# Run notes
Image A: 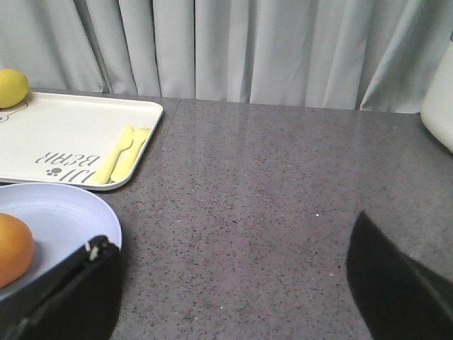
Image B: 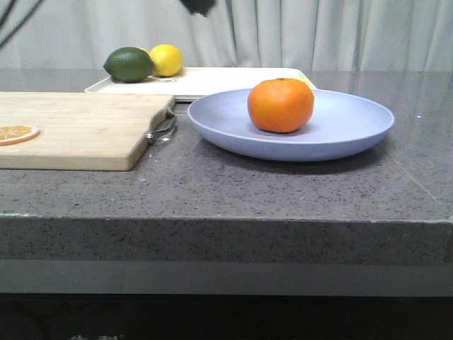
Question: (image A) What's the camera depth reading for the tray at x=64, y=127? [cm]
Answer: 58.8 centimeters.

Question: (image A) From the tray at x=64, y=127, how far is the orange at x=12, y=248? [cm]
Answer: 31.3 centimeters.

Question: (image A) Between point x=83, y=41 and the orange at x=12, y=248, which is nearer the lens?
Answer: The orange at x=12, y=248.

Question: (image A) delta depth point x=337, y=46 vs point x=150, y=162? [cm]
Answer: 12.1 centimeters.

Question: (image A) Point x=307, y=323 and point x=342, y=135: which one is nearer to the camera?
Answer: Point x=307, y=323.

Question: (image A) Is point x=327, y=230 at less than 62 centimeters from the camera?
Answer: Yep.

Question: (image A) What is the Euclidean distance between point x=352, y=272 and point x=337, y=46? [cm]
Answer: 60.8 centimeters.

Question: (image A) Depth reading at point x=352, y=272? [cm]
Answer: 11.2 centimeters.

